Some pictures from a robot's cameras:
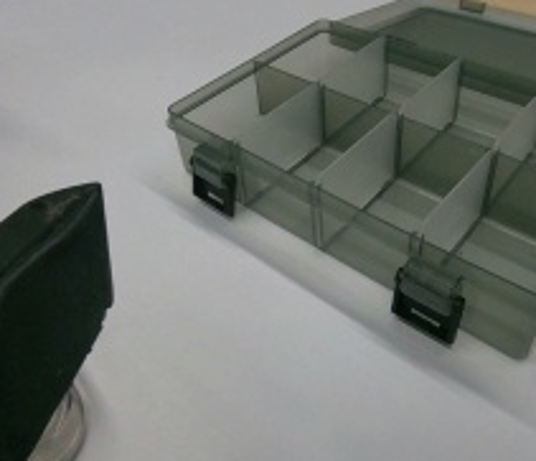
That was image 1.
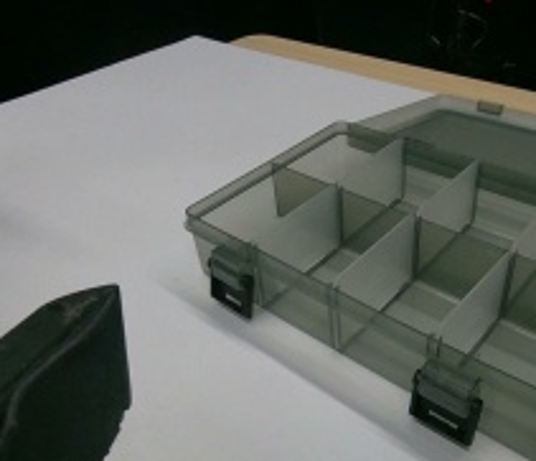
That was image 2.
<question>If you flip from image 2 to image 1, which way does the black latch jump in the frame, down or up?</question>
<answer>up</answer>
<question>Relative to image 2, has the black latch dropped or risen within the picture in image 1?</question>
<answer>risen</answer>
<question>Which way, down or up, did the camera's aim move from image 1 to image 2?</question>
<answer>up</answer>
